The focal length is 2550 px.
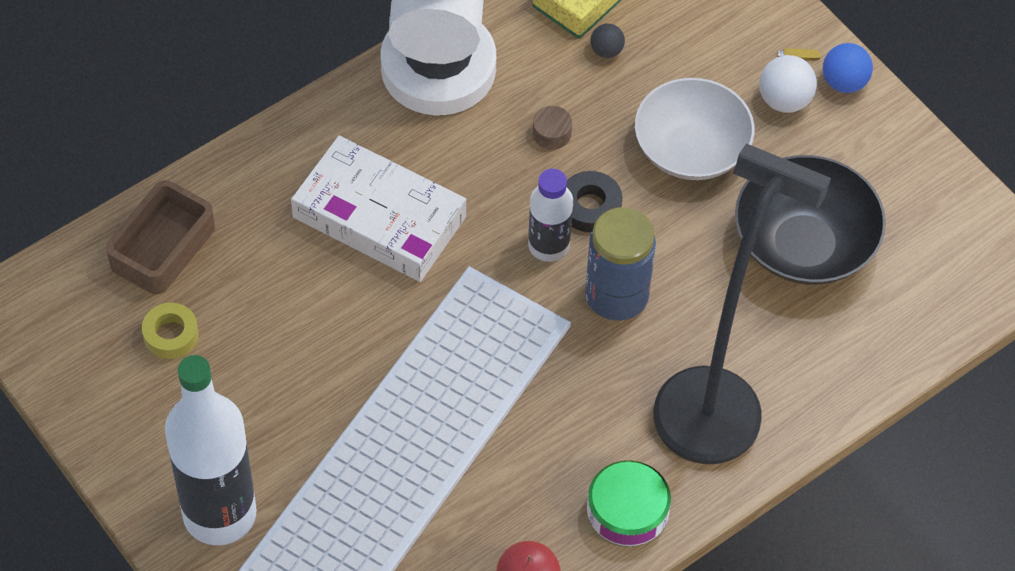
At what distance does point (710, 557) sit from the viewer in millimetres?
3383

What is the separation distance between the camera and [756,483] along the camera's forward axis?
2.653 meters

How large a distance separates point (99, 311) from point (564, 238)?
1.666 feet

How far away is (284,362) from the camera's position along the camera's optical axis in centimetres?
271.7

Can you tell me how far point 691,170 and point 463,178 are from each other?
10.07 inches

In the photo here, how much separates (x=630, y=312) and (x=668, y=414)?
128 millimetres

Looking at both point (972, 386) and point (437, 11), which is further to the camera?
point (972, 386)

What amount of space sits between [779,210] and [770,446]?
29.3cm

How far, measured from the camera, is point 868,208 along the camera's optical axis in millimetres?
2792

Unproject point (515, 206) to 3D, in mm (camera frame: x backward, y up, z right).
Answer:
(-2825, 88, 8)

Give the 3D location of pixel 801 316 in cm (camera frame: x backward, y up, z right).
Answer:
(-275.8, -3.4, 31.8)

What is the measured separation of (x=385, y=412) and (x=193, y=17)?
1.322 metres

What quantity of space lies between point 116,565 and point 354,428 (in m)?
0.815

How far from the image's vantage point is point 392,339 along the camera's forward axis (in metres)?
2.735

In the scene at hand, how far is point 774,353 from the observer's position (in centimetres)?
273.4

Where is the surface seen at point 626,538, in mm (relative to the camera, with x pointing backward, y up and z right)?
(-2594, -258, 121)

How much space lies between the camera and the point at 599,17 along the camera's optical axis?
2953 mm

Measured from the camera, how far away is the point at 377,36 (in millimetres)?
3818

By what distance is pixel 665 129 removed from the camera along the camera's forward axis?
113.27 inches
